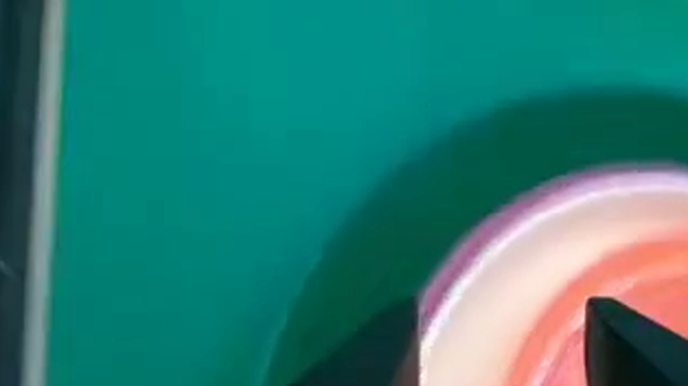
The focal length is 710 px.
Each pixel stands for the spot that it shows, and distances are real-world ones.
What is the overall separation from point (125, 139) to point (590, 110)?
148 millimetres

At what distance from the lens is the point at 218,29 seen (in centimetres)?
24.6

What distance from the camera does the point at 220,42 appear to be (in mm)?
245

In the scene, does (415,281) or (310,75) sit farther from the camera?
(310,75)

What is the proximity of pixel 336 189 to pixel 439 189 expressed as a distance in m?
0.039

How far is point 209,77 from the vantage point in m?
0.240

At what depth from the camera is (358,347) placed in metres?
0.087

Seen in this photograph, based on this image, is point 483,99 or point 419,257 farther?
point 483,99

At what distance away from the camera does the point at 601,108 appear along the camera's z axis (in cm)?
22.7

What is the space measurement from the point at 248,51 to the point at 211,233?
0.064 m

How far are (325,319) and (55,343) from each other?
0.077m

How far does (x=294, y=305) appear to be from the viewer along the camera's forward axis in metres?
0.193

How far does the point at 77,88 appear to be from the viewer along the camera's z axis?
0.232m

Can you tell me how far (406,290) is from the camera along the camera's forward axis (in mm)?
202

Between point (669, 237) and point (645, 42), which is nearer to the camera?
point (669, 237)

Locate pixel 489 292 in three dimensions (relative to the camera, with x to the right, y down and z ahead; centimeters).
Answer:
(4.1, 2.8, 19.4)

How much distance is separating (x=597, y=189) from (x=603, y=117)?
31 millimetres

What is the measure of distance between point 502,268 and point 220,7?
5.17 inches

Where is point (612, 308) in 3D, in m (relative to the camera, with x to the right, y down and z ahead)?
(0.038, 0.016, 0.097)

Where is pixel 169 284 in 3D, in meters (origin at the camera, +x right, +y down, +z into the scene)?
(-0.050, 0.027, 0.218)

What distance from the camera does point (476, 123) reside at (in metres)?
0.217
